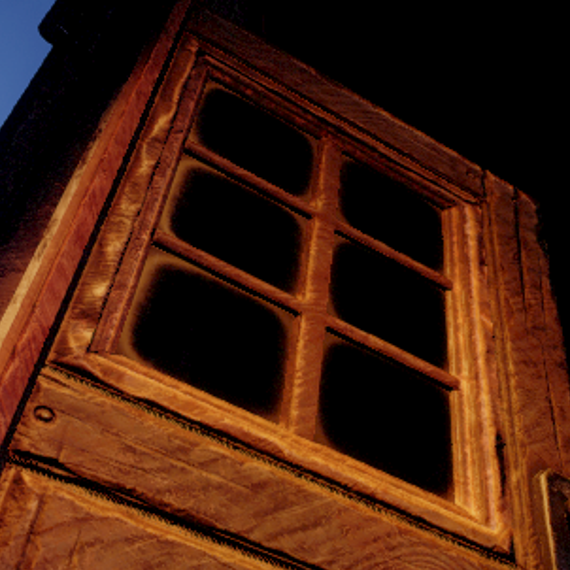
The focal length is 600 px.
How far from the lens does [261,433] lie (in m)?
1.24

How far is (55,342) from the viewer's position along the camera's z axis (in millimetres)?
1061

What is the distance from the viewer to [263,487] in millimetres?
1195

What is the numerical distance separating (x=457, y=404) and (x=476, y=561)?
0.35 m

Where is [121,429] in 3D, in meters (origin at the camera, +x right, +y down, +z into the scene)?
(-0.29, 0.25, 1.08)

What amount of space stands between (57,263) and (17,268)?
78mm

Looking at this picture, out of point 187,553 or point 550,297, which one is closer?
point 187,553

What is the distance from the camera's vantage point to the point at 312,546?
1207mm

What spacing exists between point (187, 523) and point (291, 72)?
4.28 ft

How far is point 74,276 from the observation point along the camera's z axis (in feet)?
3.65

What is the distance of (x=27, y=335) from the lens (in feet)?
3.26

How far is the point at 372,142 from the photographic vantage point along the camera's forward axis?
189 centimetres

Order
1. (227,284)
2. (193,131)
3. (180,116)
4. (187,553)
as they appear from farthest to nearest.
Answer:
(193,131)
(180,116)
(227,284)
(187,553)

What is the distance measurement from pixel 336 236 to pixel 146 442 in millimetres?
815

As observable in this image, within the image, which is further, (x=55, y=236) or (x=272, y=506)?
(x=272, y=506)

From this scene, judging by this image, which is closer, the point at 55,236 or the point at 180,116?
the point at 55,236

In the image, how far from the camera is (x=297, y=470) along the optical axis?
126cm

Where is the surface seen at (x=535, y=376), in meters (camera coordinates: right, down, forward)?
(0.65, 0.23, 1.81)

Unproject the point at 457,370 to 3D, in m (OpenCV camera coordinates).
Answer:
(0.42, 0.21, 1.68)

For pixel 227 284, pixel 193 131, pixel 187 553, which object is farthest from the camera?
pixel 193 131

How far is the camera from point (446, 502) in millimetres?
1463

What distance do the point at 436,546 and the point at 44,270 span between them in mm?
966

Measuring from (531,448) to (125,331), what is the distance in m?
1.04
